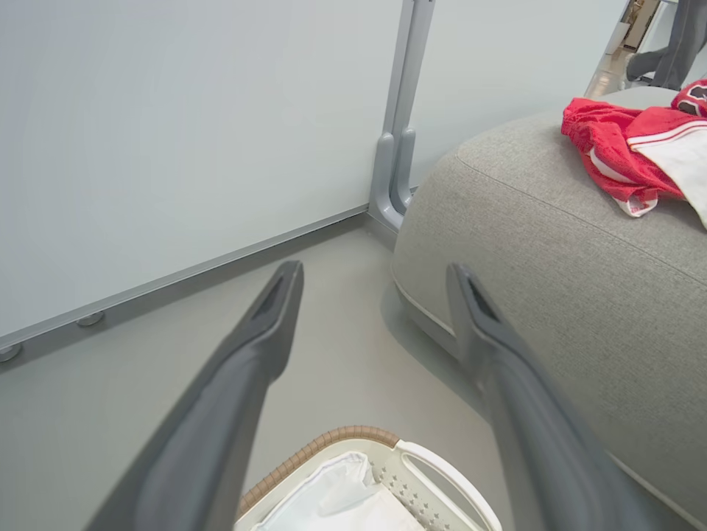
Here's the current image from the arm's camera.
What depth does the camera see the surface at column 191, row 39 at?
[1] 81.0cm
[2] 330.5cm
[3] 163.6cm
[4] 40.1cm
[4] 40.1cm
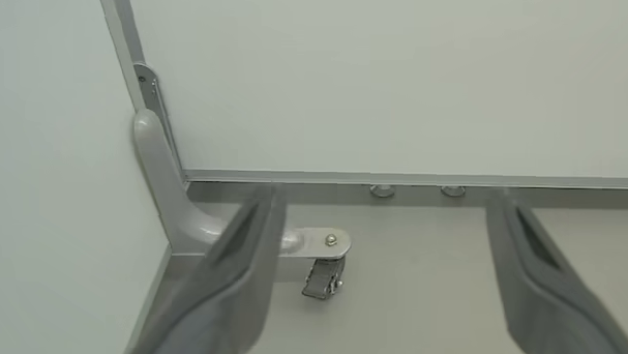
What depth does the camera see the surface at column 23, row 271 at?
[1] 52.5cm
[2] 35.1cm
[2] 35.1cm
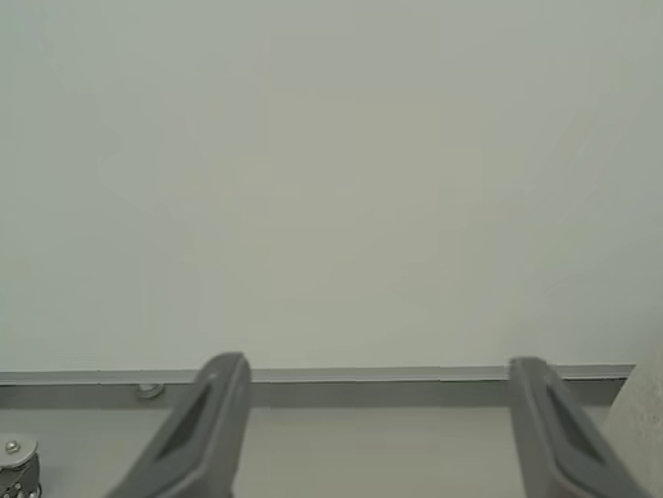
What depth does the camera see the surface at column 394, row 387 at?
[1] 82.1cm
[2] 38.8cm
[1] 82.1cm
